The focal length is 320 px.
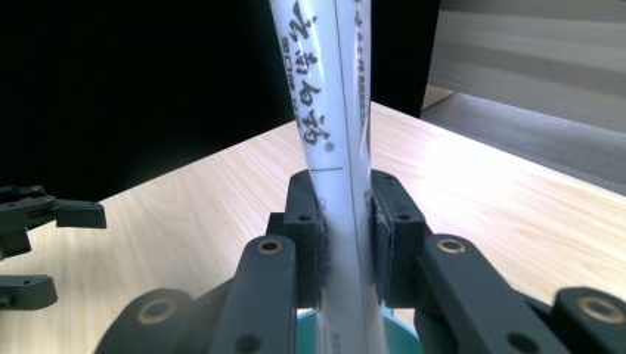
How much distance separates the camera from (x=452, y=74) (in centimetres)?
150.7

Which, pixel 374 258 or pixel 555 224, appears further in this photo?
pixel 555 224

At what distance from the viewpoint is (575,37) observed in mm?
1092

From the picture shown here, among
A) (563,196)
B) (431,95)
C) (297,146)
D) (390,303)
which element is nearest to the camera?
(390,303)

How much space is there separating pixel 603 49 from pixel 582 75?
95mm

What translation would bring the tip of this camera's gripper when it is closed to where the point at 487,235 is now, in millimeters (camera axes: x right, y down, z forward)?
(147, 46, 172)

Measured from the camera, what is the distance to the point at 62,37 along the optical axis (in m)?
0.532

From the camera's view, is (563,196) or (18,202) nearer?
(18,202)

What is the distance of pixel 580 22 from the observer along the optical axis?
1.066m

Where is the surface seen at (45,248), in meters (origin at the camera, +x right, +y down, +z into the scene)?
(-0.288, 0.078, 0.343)

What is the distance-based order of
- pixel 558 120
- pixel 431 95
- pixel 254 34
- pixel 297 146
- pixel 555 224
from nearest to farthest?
pixel 555 224
pixel 297 146
pixel 254 34
pixel 558 120
pixel 431 95

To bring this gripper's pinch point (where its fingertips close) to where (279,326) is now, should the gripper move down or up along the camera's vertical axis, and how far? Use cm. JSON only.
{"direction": "down", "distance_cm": 1.6}

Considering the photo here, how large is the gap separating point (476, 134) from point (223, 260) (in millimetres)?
1680

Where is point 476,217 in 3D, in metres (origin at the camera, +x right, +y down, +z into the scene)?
(0.155, 0.039, 0.303)

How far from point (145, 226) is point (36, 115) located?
40.1 cm

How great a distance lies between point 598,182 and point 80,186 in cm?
173.1

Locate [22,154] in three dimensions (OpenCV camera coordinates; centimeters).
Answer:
(-52.1, -4.0, 57.3)

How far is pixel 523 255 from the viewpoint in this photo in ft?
0.860

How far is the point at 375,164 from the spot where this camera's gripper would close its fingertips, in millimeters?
290

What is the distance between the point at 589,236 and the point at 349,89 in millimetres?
310

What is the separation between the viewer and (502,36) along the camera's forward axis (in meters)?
1.265

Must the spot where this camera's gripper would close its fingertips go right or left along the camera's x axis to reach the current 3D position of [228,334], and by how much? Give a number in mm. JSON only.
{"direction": "left", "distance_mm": 21}

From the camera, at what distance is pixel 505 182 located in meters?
0.338

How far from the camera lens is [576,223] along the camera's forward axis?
0.283 meters

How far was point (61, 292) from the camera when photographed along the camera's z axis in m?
0.292

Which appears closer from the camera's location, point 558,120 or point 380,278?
point 380,278

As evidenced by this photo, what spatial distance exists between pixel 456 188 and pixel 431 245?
29.8cm
